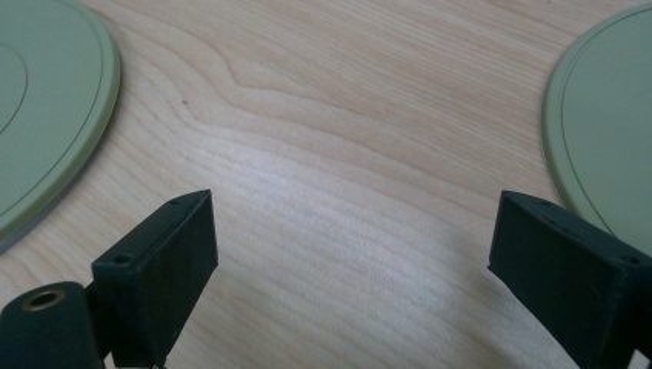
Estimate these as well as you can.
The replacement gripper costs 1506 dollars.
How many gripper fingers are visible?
There are two gripper fingers.

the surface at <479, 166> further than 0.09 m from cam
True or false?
True

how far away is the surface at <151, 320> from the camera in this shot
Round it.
About 0.06 m

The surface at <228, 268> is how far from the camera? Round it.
About 0.12 m

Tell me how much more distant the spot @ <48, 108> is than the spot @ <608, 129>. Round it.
About 0.02 m

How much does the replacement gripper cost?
1506 dollars

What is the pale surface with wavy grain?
A wooden tabletop

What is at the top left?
A round green disc, like a plate

